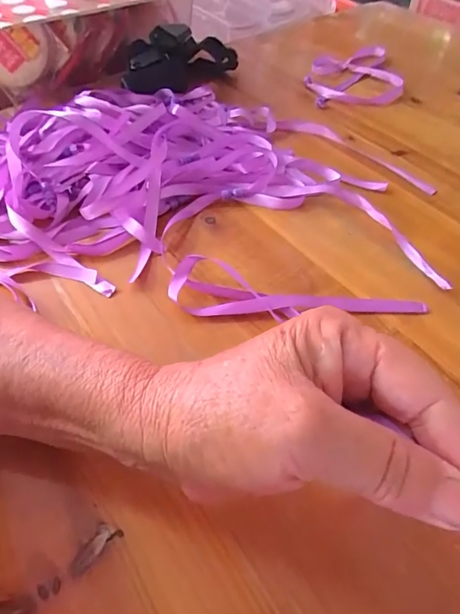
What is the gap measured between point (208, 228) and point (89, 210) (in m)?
0.09

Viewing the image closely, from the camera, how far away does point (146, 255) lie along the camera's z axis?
0.32 m

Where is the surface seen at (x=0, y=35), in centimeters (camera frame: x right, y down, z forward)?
(-25.5, -30.0, 47.5)

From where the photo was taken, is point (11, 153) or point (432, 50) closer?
point (11, 153)

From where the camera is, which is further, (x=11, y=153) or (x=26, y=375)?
(x=11, y=153)

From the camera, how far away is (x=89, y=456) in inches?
9.52

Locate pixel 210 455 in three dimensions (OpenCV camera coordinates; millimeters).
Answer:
(-6, 47, 135)

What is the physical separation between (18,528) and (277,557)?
0.13 m

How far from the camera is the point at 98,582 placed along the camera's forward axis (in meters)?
0.20

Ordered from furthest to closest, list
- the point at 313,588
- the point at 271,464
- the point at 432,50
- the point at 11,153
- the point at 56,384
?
the point at 432,50 > the point at 11,153 > the point at 313,588 > the point at 56,384 > the point at 271,464

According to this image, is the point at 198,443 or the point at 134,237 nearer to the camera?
the point at 198,443

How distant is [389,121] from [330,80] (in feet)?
0.35

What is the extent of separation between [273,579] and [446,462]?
0.11 meters

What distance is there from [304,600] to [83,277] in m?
0.24

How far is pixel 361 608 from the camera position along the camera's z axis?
0.636ft

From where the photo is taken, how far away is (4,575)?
0.20 metres

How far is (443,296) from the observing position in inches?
11.71

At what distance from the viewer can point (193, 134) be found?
0.41m

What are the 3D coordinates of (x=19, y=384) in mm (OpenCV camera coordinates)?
(-89, 32, 180)

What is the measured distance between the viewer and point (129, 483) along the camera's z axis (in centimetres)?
23.0

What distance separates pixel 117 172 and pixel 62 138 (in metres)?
0.06

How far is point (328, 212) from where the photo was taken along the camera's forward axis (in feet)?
1.17

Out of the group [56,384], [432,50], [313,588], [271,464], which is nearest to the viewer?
[271,464]
